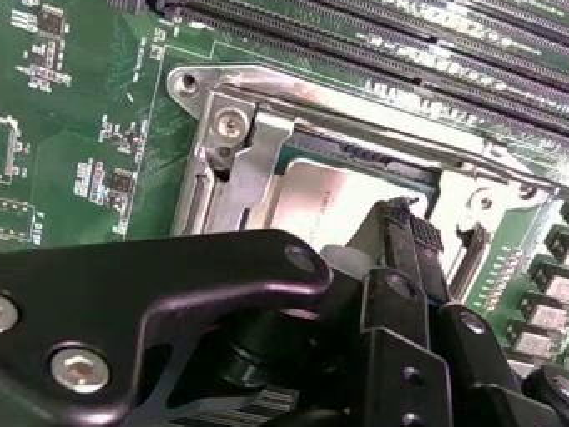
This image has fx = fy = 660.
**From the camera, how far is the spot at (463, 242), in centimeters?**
Depth: 18.4 cm.

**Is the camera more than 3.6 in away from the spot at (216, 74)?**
yes

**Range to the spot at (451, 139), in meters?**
0.171 m from the camera.

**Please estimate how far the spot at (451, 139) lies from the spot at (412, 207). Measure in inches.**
Close to 0.8 in.

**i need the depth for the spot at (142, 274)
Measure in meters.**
It's about 0.093 m away.

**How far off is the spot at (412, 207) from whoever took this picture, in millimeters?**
It's roughly 171 mm from the lens.

